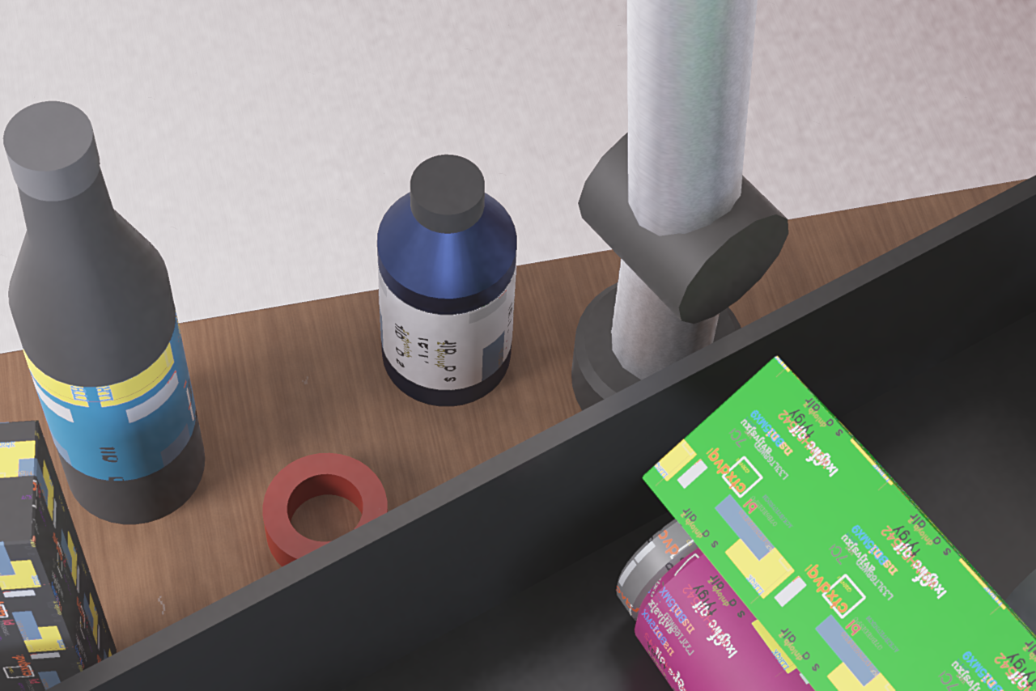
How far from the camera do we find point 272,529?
83.8cm

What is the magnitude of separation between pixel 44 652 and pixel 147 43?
133.4cm

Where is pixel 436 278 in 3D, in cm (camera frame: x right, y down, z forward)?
(-3.3, -2.7, 81.6)

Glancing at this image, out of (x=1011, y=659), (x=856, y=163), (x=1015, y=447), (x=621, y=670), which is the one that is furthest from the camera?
(x=856, y=163)

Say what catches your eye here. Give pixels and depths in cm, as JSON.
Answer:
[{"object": "bottle", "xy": [99, 328], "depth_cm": 73.5}]

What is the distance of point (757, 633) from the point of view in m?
0.759

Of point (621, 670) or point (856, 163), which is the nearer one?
point (621, 670)

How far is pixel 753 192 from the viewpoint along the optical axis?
77.7 centimetres

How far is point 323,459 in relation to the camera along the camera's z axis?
2.811ft

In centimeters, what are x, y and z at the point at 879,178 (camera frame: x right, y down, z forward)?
(34.4, -15.9, 191.3)

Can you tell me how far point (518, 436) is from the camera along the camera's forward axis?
88.8cm

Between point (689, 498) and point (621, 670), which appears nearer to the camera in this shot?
point (689, 498)

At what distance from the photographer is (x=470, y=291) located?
32.30 inches

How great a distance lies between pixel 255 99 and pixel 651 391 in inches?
48.84

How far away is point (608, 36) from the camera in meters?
1.995

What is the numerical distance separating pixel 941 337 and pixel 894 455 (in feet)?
0.185

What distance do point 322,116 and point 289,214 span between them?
0.120 m

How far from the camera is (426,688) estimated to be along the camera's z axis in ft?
2.691
